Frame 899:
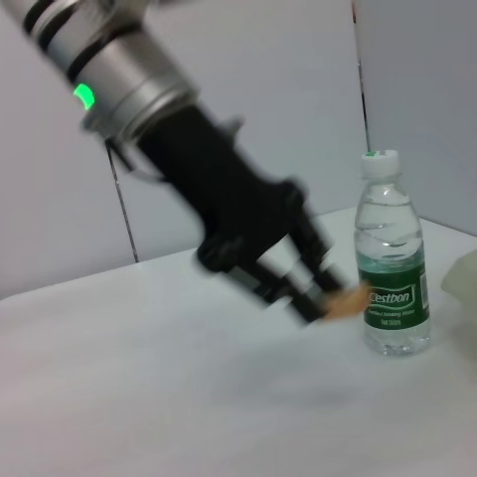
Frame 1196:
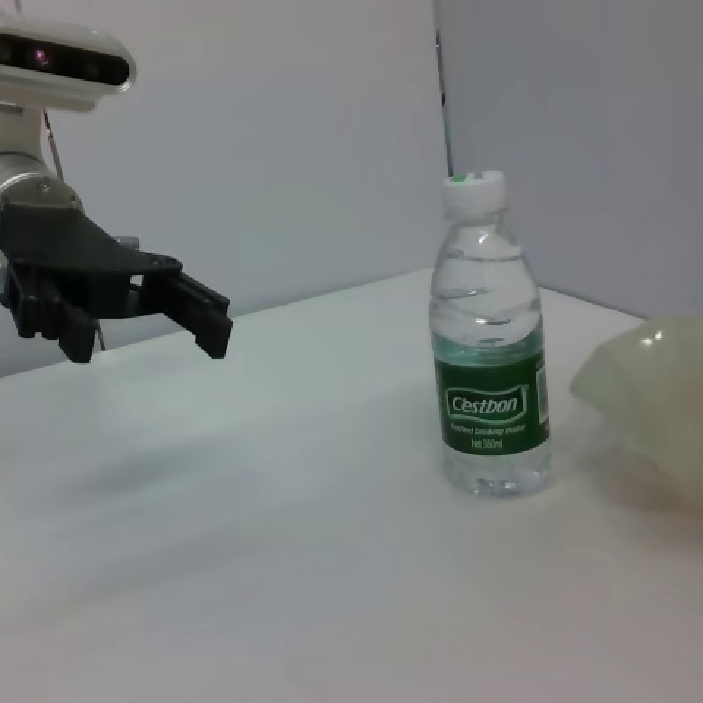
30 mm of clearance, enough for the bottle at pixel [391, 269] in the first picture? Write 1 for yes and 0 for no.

0

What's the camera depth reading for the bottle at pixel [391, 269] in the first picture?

506 mm.

